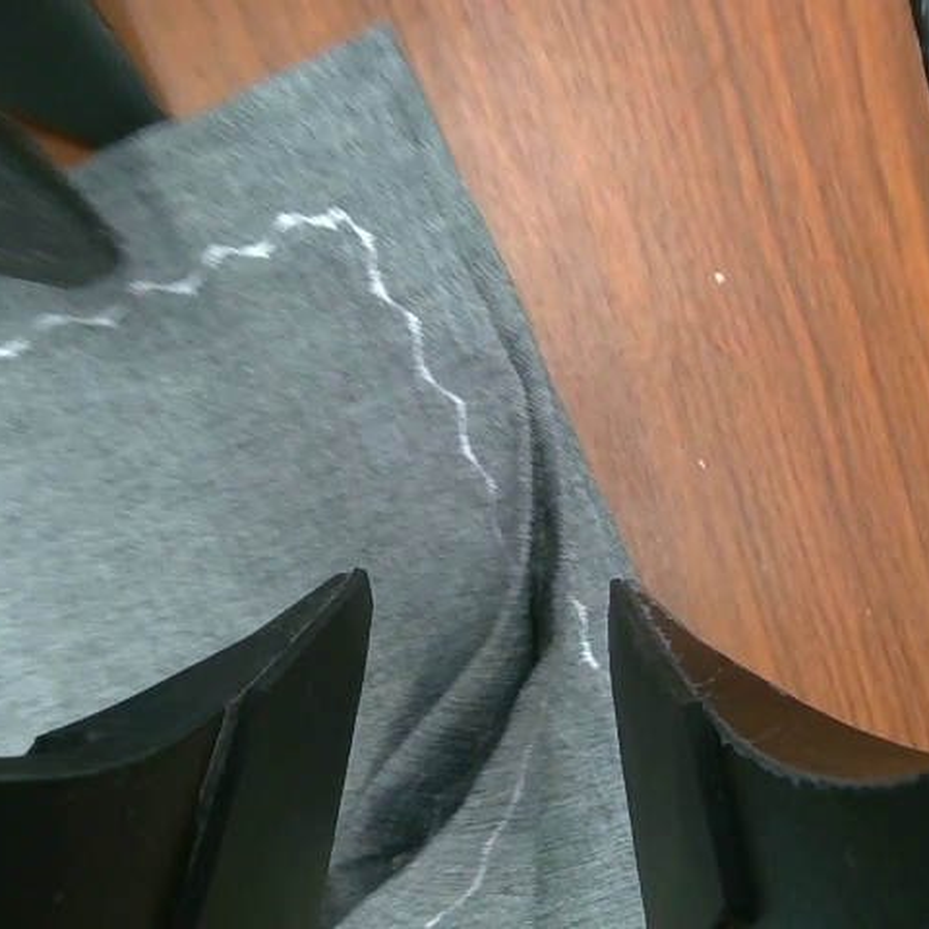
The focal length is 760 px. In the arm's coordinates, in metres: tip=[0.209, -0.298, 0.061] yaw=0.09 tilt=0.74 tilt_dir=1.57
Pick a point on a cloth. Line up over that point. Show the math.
Cloth: pixel (299, 395)
Where the gripper would land: (480, 548)
Error right in the image ~ -0.043 m
Error up in the image ~ 0.039 m
Image right, in the arm's axes = (cos(yaw), sin(yaw)) = (cos(0.09), sin(0.09)) = (0.996, 0.090)
Image up, in the arm's axes = (-sin(yaw), cos(yaw)) = (-0.090, 0.996)
Move = error right * image right + error up * image up = -0.043 * (0.996, 0.090) + 0.039 * (-0.090, 0.996) = (-0.046, 0.035) m
Goal = tip + move = (0.209, -0.298) + (-0.046, 0.035) = (0.163, -0.263) m
Length of the move = sqrt((-0.046)**2 + 0.035**2) = 0.058 m
Lined up before moving (within 0.02 m)? 0.058 >= 0.02, so no
